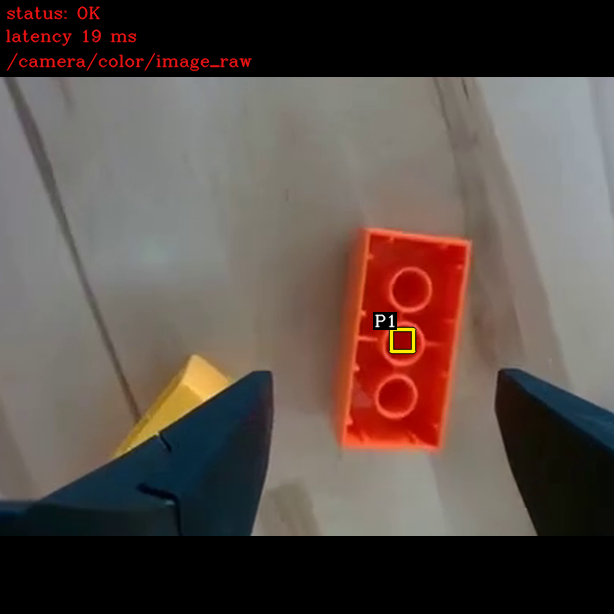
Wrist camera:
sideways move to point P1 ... 0.2 inches right
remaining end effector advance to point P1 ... 1.7 inches
